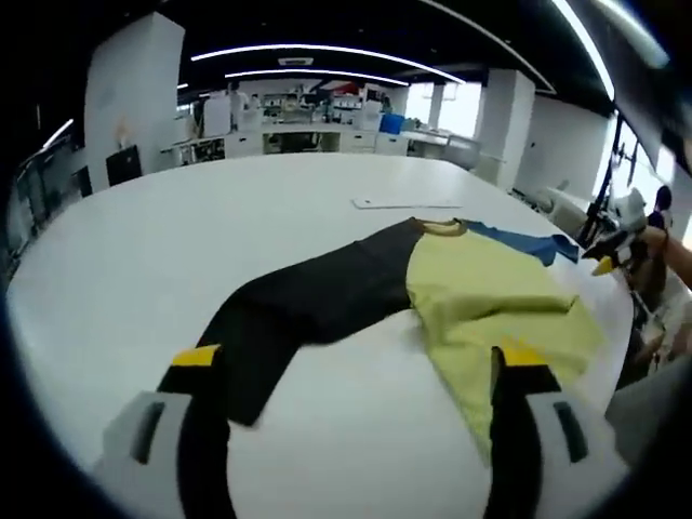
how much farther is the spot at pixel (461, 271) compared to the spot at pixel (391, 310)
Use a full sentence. From the camera, the spot at pixel (461, 271) is more distant than the spot at pixel (391, 310) by 0.07 meters.
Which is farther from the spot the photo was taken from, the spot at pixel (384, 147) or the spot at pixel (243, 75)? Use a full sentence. Out of the spot at pixel (384, 147) and the spot at pixel (243, 75), the one further from the camera is the spot at pixel (243, 75).
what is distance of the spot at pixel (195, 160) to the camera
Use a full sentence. The spot at pixel (195, 160) sits 2.14 meters from the camera.
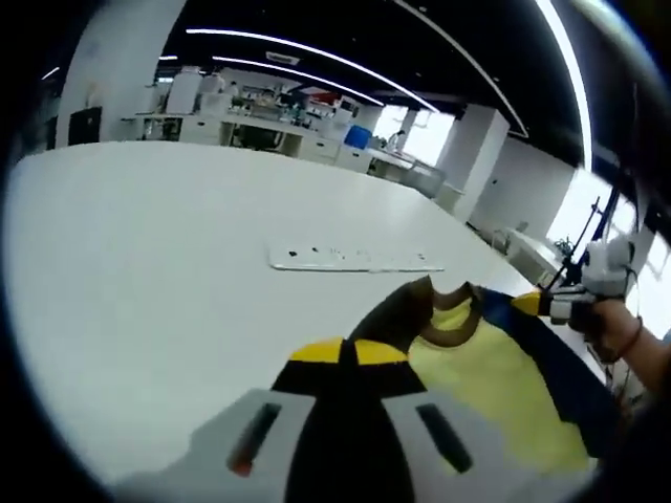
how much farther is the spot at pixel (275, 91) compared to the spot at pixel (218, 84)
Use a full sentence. From the camera, the spot at pixel (275, 91) is more distant than the spot at pixel (218, 84) by 2.53 meters.
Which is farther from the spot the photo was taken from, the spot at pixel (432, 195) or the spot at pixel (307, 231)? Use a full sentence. Out of the spot at pixel (432, 195) and the spot at pixel (307, 231), the one further from the camera is the spot at pixel (432, 195).
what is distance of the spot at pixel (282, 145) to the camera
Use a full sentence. The spot at pixel (282, 145) sits 2.55 meters from the camera.
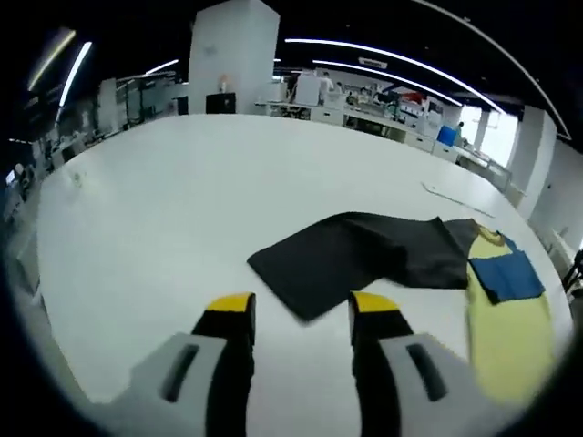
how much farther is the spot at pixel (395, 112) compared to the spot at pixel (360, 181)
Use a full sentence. From the camera, the spot at pixel (395, 112) is more distant than the spot at pixel (360, 181) by 4.26 meters.
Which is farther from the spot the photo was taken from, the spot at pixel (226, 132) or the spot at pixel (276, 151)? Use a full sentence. Out of the spot at pixel (226, 132) and the spot at pixel (276, 151), the one further from the camera is the spot at pixel (226, 132).
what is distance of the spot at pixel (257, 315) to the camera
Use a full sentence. The spot at pixel (257, 315) sits 0.14 meters from the camera.
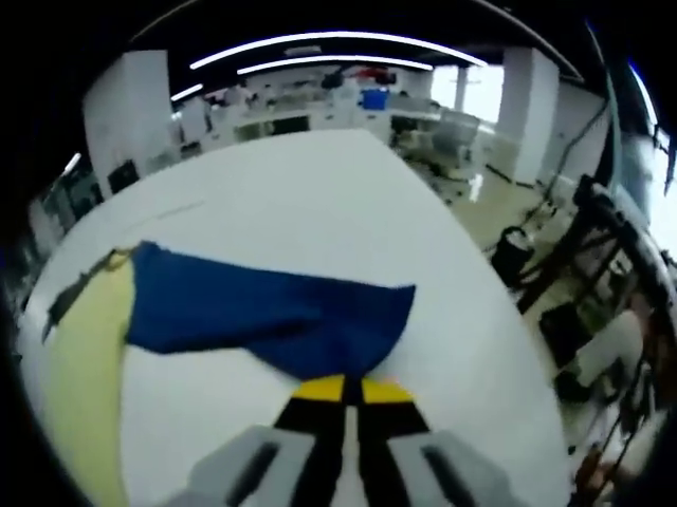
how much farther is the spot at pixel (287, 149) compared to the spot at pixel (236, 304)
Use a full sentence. From the camera, the spot at pixel (287, 149) is more distant than the spot at pixel (236, 304) by 0.42 meters.
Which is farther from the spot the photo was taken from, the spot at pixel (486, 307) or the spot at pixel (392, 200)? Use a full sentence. Out of the spot at pixel (486, 307) and the spot at pixel (392, 200), the one further from the camera is the spot at pixel (392, 200).
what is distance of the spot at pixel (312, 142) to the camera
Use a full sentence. The spot at pixel (312, 142) sits 0.65 meters from the camera.
